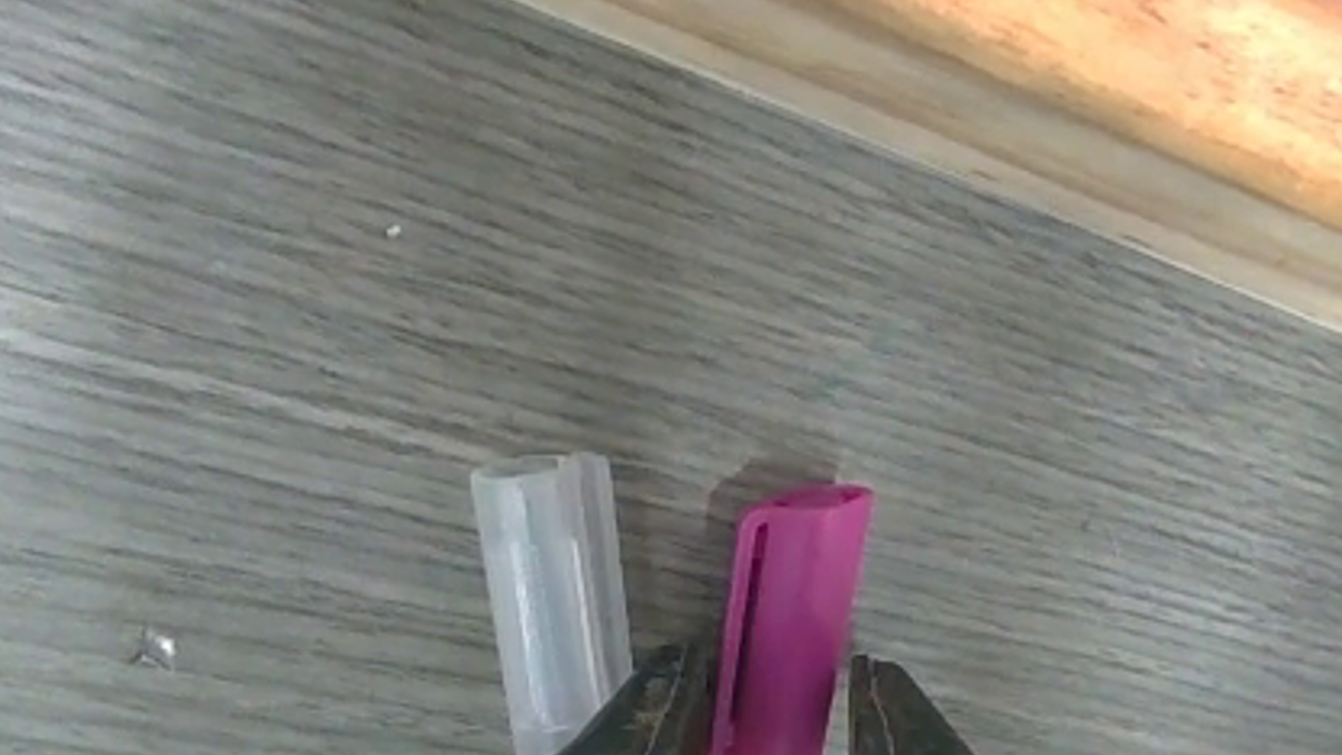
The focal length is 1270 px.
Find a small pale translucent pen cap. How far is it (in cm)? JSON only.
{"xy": [546, 508], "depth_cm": 13.5}
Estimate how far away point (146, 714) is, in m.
0.13
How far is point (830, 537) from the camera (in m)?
0.14
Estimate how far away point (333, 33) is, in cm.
12.4
